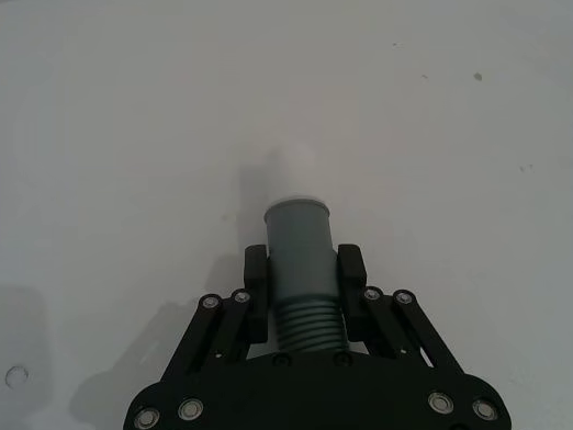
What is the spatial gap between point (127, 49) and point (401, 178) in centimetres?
17.6

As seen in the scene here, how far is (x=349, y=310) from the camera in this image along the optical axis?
0.147 meters

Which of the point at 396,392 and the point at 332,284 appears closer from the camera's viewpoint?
the point at 396,392

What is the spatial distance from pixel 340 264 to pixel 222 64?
0.482ft

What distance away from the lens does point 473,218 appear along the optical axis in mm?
192

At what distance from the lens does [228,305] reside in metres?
0.148

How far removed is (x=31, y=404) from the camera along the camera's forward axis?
6.19 inches

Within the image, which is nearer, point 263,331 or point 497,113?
point 263,331

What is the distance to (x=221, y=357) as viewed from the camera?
12.4 centimetres

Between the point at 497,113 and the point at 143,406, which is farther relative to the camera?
the point at 497,113

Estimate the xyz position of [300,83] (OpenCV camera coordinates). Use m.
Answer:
(0.007, -0.071, 0.235)

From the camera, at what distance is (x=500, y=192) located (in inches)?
7.88

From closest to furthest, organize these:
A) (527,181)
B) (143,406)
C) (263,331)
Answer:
(143,406) < (263,331) < (527,181)

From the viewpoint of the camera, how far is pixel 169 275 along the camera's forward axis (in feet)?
0.616

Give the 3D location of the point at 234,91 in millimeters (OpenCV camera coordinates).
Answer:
(-28, -67, 235)

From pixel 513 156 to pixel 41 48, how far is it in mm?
273

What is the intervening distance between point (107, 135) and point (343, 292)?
147mm

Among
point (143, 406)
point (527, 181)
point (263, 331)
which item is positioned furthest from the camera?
point (527, 181)

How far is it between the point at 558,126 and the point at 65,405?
26.4 cm

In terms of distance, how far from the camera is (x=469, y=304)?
174 millimetres

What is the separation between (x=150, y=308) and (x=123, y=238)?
0.035 meters

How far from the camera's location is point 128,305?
0.179m

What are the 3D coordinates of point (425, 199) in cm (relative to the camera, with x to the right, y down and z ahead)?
(6.3, -0.7, 19.6)
